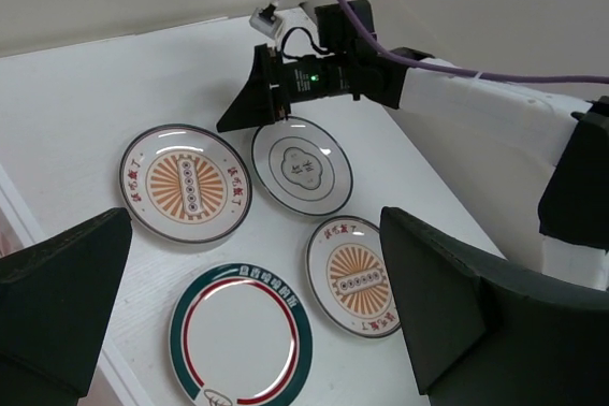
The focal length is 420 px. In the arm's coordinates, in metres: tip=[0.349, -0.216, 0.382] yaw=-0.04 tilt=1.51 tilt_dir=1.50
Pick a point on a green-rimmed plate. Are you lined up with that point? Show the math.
Green-rimmed plate: at (240, 328)
Spot straight below the gripper: (116, 378)
Gap right in the image ≈ 0.130 m
Gap up in the image ≈ 0.063 m
Image right, in the arm's axes = (cos(yaw), sin(yaw)) = (cos(-0.04), sin(-0.04)) = (0.999, -0.040)
Image up, in the arm's axes = (-sin(yaw), cos(yaw)) = (0.040, 0.999)
Move = gap right × image right + gap up × image up = 0.130 × (0.999, -0.040) + 0.063 × (0.040, 0.999) = (0.132, 0.058) m
New position = tip + move = (0.349, -0.216) + (0.132, 0.058) = (0.481, -0.158) m
Distance to move = √(0.132² + 0.058²) = 0.144 m
Lined up (within 0.02 m)? 0.144 ≥ 0.02, so no
